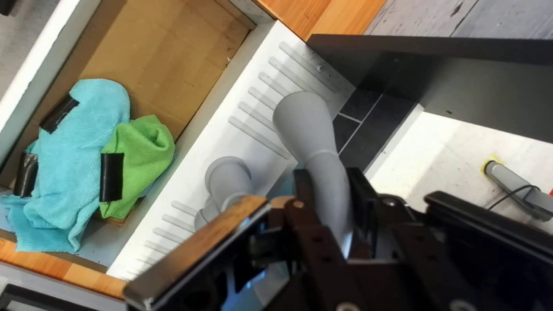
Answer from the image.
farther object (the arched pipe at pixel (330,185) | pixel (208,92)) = Pixel (208,92)
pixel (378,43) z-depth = 217 millimetres
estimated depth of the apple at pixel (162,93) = No apple in view
